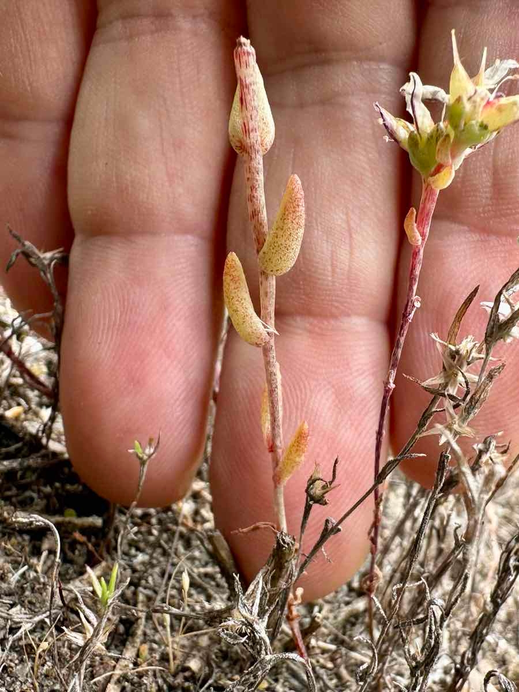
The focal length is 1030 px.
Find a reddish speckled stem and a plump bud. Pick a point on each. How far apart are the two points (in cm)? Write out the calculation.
Reddish speckled stem: pixel (262, 232), depth ≈ 11.9 cm
Plump bud: pixel (249, 103), depth ≈ 11.0 cm
Offset across the image ≈ 1.3 cm
Depth offset = 11.9 - 11.0 = 0.9 cm
Straight-line distance = √(offset across the image² + depth offset²) = √(1.3² + 0.9²) = 1.6 cm
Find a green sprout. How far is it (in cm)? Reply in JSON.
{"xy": [103, 586], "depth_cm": 12.3}
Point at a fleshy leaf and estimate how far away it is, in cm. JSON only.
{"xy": [285, 232], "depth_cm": 11.5}
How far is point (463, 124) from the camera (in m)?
0.103
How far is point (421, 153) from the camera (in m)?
0.107
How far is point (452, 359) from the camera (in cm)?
11.1
